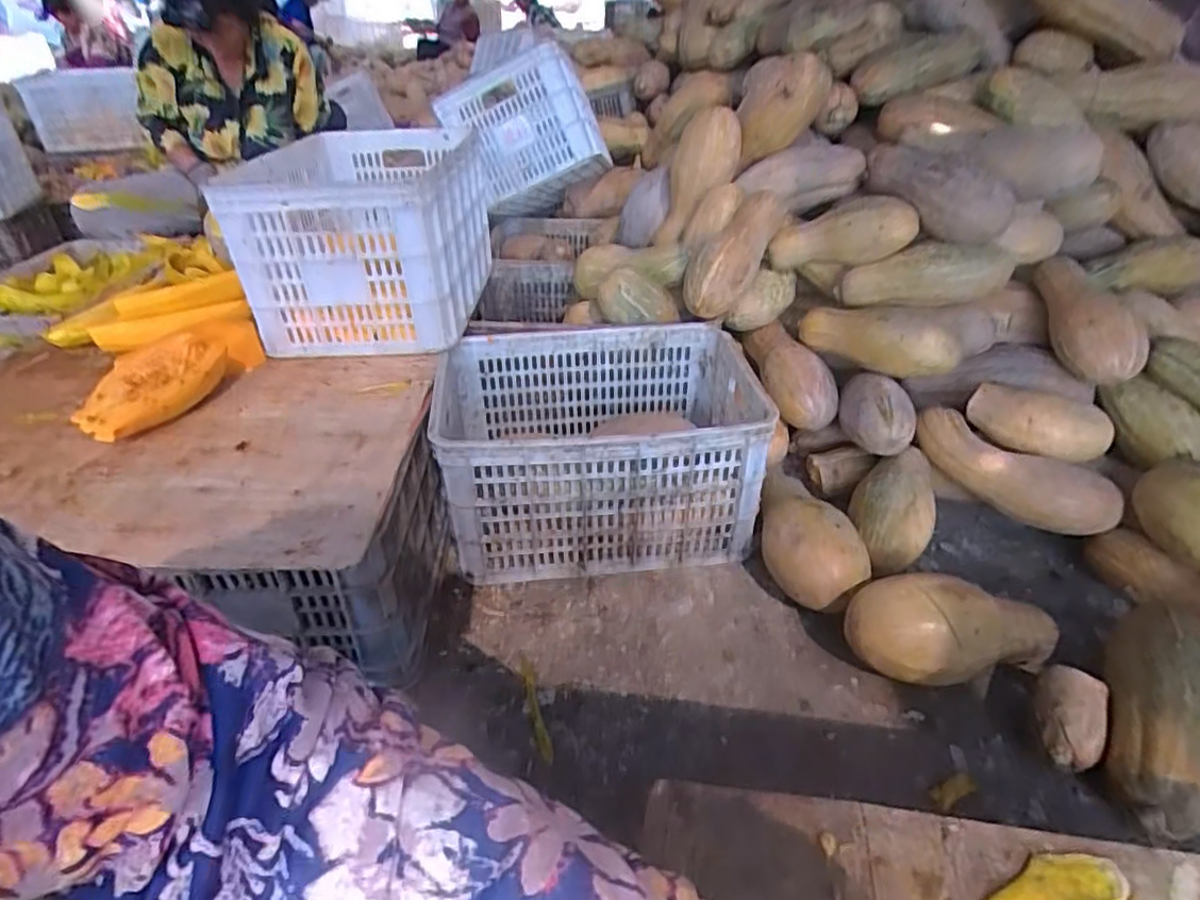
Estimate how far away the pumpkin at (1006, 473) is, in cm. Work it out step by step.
Opposite edges: (916, 434), (1120, 521)
True span: about 36.3 cm
Span in the image = sqrt((1120 - 916)^2 + (521 - 434)^2) = 222 px
Focal length: about 650 px
Distance from the camera = focal length * true span / span in the image = 650 * 36.3 / 222 = 106.3 cm
